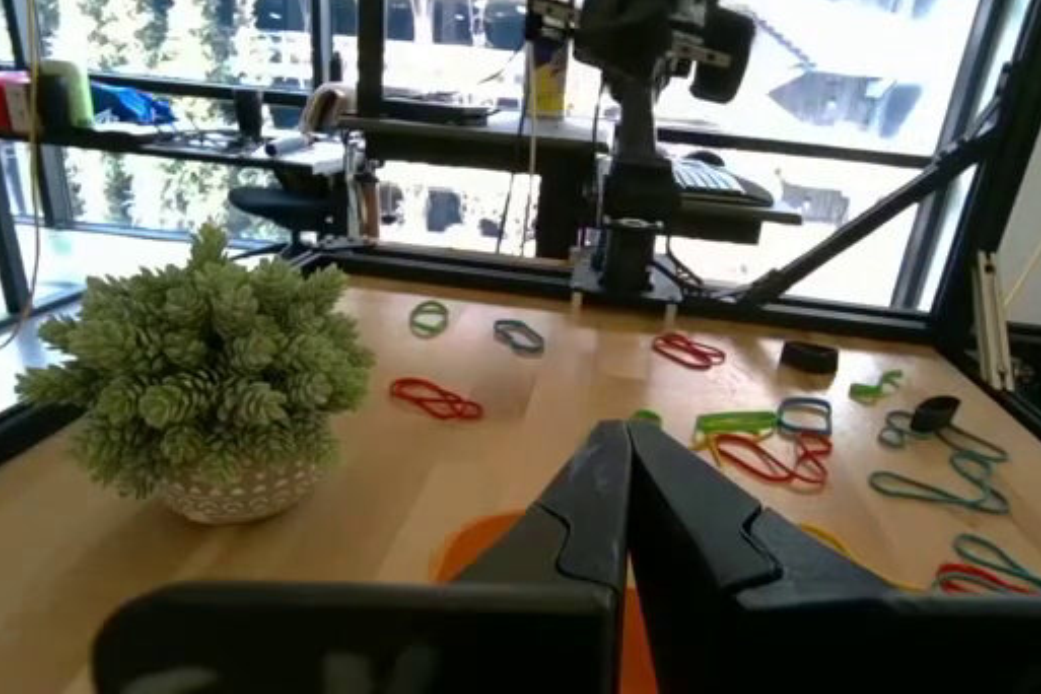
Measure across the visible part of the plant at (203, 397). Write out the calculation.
Actual span ≈ 10.5 cm
Edge pixels: (158, 270), (233, 478)
Span in the image = √((233 - 158)² + (478 - 270)²) = 221 px
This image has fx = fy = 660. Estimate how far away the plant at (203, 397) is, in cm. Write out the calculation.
Depth = focal length · actual span / span in the image = 660 · 10.5 / 221 = 31.4 cm
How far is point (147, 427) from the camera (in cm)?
28.7
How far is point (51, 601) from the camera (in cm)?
29.2
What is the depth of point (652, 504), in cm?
8.4
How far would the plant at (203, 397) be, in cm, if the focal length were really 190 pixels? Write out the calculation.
Depth = focal length · actual span / span in the image = 190 · 10.5 / 221 = 9.0 cm
